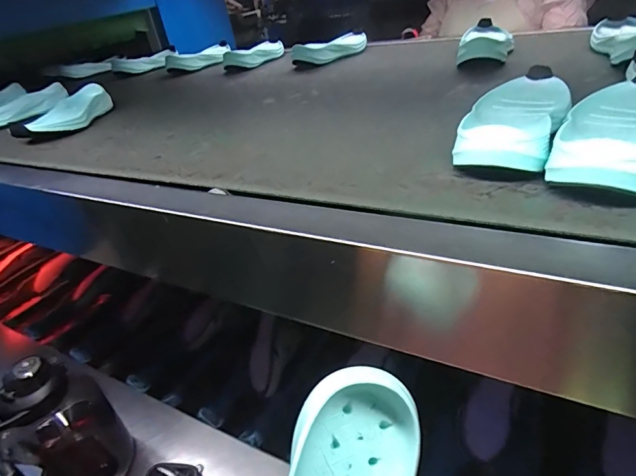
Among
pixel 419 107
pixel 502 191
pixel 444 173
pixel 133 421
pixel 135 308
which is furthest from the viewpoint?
pixel 135 308

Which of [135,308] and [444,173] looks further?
[135,308]

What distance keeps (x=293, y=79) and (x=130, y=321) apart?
68.6cm

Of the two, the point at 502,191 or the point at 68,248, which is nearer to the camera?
the point at 502,191

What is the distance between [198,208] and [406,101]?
0.312 m

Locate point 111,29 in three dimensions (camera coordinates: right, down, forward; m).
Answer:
(-0.582, -0.589, 1.159)

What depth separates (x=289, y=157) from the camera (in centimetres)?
43.0

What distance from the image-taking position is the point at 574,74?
2.100ft

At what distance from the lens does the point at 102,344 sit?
3.157ft

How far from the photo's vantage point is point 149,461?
0.621 m

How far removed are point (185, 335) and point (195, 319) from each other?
0.041m

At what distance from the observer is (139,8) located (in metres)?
1.217

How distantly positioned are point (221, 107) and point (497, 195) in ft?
1.569

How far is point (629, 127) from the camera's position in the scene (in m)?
0.355

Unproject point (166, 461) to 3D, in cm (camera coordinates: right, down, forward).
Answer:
(-22.9, 33.8, 62.1)

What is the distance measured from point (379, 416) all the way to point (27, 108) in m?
0.896

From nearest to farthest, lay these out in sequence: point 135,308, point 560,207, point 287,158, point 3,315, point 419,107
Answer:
point 560,207 < point 287,158 < point 419,107 < point 135,308 < point 3,315

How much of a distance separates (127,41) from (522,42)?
108.3 centimetres

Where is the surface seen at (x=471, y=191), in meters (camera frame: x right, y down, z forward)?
(0.121, -0.037, 0.323)

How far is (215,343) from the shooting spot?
86.1cm

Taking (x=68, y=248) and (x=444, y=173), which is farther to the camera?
(x=68, y=248)

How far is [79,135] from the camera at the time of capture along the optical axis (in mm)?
666

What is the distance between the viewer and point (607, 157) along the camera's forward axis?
0.856 ft
